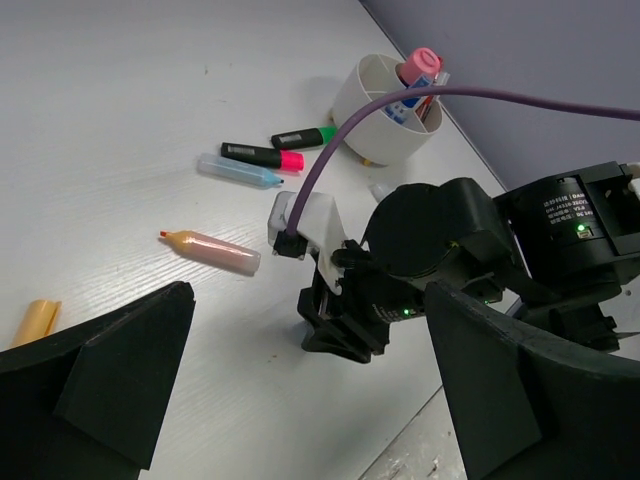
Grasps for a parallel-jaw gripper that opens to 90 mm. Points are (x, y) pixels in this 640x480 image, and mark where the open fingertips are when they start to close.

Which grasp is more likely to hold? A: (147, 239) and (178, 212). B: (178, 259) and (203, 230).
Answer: B

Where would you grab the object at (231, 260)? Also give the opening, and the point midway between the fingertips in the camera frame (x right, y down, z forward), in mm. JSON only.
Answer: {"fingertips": [[187, 267], [201, 226]], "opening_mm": 51, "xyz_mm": [-130, 1, 397]}

